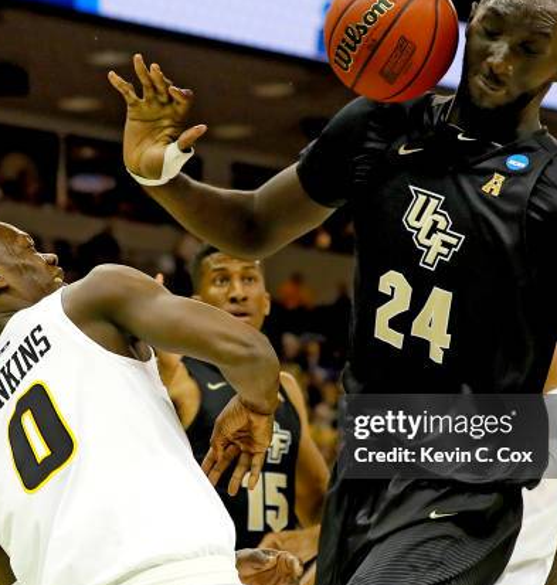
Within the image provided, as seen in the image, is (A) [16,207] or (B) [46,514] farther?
(A) [16,207]

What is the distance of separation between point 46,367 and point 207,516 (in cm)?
45

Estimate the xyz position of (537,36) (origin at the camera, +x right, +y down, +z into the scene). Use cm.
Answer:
(55, -54, 342)

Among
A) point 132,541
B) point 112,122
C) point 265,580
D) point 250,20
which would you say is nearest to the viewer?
point 132,541

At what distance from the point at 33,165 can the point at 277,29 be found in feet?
13.9

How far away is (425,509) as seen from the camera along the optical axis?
133 inches

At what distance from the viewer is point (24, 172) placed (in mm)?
18988

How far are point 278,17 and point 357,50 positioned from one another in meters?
12.9

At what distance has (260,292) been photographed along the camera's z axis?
18.4ft

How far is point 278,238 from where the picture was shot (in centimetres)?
386

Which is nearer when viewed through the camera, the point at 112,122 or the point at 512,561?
the point at 512,561

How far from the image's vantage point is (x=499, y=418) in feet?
11.2

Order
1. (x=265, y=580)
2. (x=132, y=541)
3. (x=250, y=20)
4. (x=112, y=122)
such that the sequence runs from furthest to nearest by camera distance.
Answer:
(x=112, y=122) > (x=250, y=20) > (x=265, y=580) > (x=132, y=541)

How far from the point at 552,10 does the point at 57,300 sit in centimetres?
122

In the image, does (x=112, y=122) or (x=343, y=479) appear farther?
(x=112, y=122)

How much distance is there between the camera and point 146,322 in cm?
327

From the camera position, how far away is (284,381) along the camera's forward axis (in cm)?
571

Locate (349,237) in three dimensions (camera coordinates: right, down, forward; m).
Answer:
(0.93, -0.73, 21.20)

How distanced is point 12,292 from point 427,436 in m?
0.98

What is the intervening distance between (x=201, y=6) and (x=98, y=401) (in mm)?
12996

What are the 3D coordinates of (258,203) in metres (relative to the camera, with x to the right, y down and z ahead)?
(-0.05, -0.21, 3.85)

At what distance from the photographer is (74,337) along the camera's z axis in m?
3.34

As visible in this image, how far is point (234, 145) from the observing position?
2109 cm
